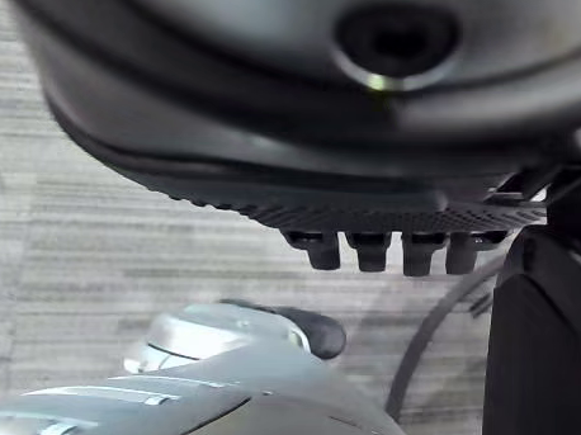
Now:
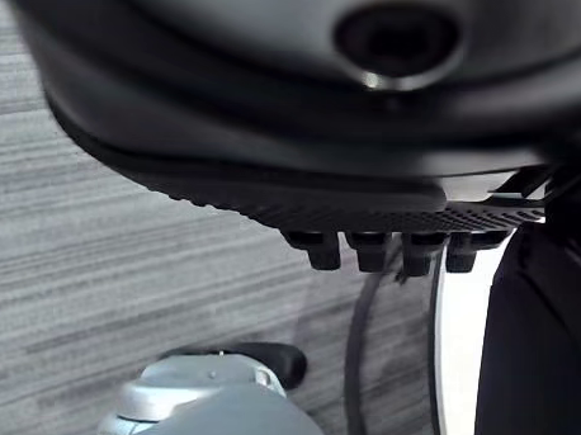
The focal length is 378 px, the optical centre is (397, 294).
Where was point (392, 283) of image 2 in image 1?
[465, 313]
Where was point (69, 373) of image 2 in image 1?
[146, 306]
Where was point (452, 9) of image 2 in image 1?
on the gripper
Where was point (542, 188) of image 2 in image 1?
on the gripper
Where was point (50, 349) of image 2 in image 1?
[137, 278]
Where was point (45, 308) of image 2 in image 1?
[144, 240]
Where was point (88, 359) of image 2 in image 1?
[166, 298]
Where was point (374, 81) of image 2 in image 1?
moved
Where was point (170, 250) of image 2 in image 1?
hidden
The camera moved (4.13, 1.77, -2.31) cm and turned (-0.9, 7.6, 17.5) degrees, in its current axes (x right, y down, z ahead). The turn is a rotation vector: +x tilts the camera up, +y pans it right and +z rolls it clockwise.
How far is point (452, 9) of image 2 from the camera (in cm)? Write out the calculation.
Match in image 1: it moves with the camera, so can't triangulate
Depth by eye ≈ 3.6 cm
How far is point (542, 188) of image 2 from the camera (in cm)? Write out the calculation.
Match in image 1: it moves with the camera, so can't triangulate
Depth by eye ≈ 6.0 cm
